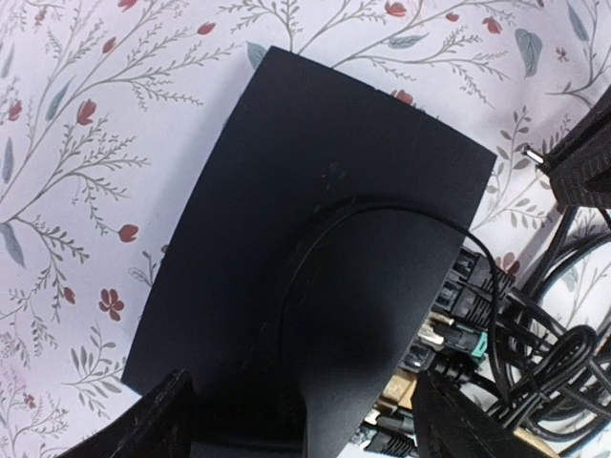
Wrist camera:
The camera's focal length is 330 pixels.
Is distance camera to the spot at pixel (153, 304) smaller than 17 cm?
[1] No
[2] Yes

[2] Yes

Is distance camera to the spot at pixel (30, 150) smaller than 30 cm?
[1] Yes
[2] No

[1] Yes

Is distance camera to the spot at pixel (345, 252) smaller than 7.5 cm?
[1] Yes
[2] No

[2] No

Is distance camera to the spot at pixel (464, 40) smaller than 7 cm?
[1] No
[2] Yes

[1] No

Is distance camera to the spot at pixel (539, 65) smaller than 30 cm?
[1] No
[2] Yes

[2] Yes

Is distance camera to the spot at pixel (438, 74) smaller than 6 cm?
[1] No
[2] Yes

[1] No

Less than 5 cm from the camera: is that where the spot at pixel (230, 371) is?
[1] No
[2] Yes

[1] No

